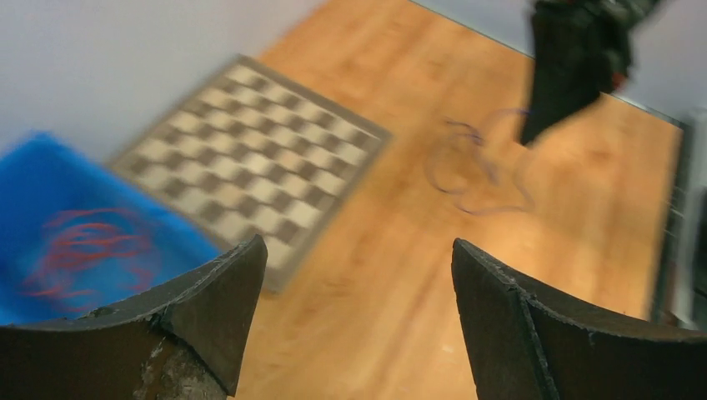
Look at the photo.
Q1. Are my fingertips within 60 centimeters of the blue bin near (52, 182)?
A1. Yes.

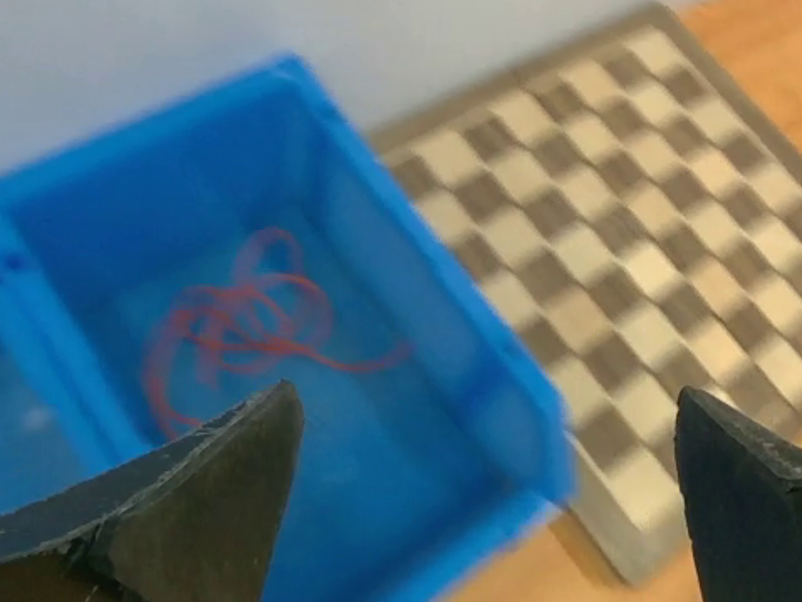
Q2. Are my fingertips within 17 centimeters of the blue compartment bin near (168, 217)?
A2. No.

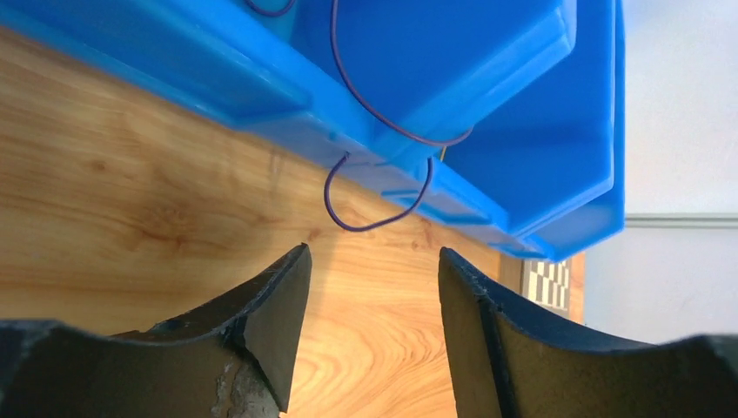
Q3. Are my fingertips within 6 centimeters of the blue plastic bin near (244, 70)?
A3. No.

